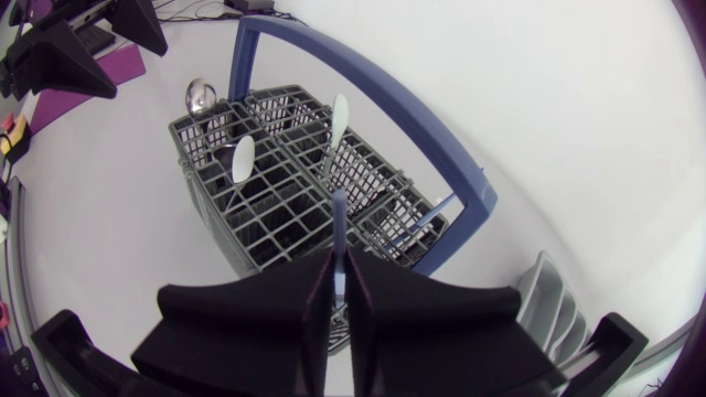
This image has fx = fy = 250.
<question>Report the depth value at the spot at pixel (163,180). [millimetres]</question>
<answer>266</answer>
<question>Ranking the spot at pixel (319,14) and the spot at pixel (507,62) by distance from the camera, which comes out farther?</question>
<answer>spot at pixel (319,14)</answer>
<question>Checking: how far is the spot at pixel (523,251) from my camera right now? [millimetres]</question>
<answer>387</answer>
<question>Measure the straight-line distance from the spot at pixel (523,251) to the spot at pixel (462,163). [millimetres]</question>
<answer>443</answer>
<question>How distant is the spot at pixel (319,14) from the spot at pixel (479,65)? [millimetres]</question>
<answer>548</answer>
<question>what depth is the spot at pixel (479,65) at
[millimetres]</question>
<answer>473</answer>
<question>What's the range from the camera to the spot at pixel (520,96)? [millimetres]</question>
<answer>437</answer>
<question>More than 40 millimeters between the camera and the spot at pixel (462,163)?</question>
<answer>yes</answer>
